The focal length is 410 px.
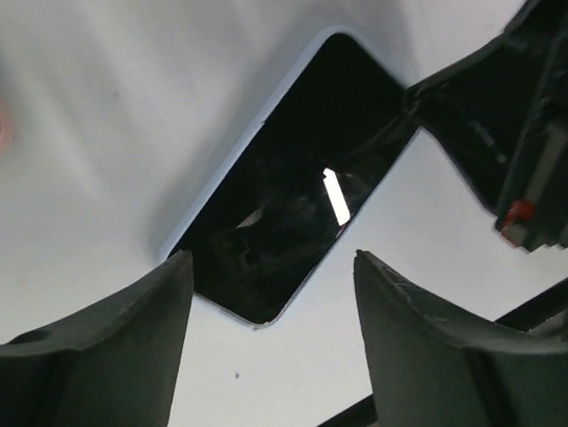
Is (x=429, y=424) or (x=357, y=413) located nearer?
(x=429, y=424)

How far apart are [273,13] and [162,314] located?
140 millimetres

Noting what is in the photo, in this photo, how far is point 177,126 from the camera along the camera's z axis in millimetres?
184

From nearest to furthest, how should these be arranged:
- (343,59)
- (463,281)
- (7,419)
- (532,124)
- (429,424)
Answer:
(7,419)
(429,424)
(532,124)
(343,59)
(463,281)

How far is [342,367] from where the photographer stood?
0.259 m

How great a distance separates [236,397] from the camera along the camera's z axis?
240 millimetres

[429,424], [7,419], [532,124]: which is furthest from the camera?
[532,124]

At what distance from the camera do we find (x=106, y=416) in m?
0.075

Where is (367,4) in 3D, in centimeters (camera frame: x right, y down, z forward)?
(4.0, -10.0, 19.4)

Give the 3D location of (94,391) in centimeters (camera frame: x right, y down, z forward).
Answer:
(-3.3, 3.1, 7.0)

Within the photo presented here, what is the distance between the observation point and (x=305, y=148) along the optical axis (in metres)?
0.194

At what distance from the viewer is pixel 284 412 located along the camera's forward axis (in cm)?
25.6

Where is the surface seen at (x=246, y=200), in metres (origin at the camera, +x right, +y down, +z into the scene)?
(-0.018, -0.007, 0.192)

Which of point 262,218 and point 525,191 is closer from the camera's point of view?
point 525,191

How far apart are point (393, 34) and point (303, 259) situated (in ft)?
0.400

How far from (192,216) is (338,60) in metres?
0.100

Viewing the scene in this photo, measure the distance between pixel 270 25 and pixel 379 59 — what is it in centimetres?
5.5

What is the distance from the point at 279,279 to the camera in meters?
0.211

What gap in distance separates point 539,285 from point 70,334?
1.047 feet

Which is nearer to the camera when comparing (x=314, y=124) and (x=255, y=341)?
(x=314, y=124)

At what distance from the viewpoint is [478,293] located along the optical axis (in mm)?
279

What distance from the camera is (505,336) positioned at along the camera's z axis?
7.4 centimetres

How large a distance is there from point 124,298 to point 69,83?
112mm
